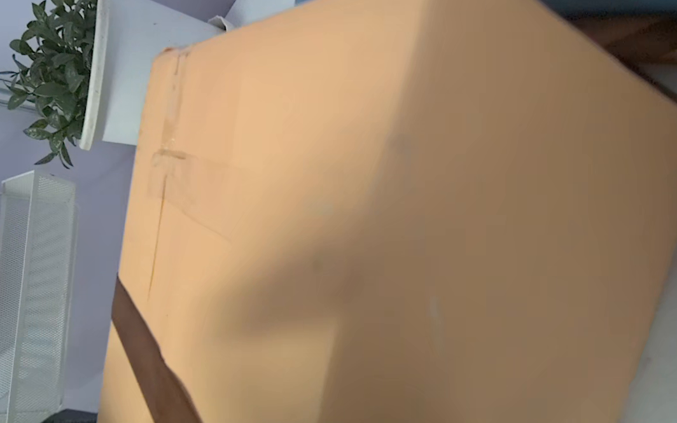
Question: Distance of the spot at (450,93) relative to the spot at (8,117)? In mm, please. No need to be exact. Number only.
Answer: 818

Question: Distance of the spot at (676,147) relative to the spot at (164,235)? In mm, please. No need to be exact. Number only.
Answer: 157

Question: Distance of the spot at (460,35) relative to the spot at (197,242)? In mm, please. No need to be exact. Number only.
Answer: 84

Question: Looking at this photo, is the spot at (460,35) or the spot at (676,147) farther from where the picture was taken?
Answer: spot at (676,147)

